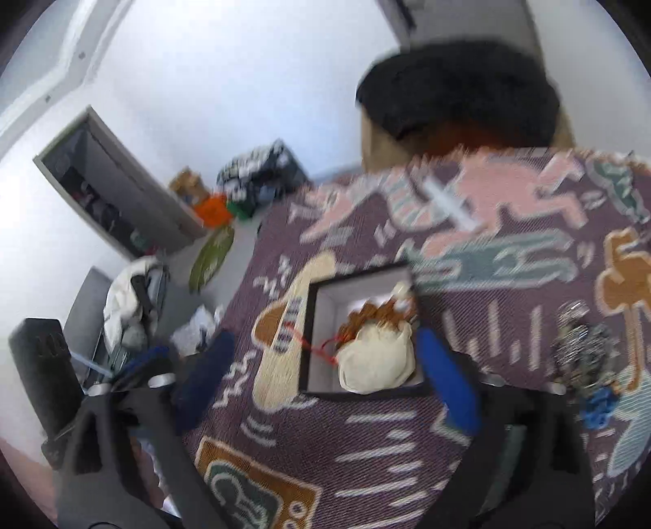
[INFO] the spot at x=486, y=333 z-depth: 19.5 centimeters
[INFO] depth excess of the spot at x=295, y=105 over the spot at x=212, y=451: 121.4 centimeters
[INFO] the spot at x=381, y=193 range from camera: 37.2 centimeters
[INFO] viewer distance to the spot at x=283, y=237: 43.5 centimeters
[INFO] the spot at x=378, y=114 range from camera: 43.5 centimeters
[INFO] estimated depth of the spot at x=470, y=198: 29.0 centimeters
